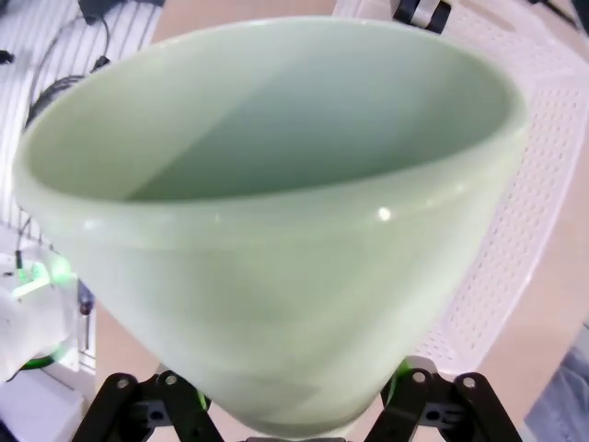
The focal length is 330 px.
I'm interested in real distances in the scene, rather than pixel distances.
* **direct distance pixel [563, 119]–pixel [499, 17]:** 0.128 m.
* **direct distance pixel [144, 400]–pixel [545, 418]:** 0.962 m.
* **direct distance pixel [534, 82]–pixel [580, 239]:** 0.189 m.
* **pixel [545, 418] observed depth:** 0.600 m.
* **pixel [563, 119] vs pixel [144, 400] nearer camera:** Pixel [144, 400].
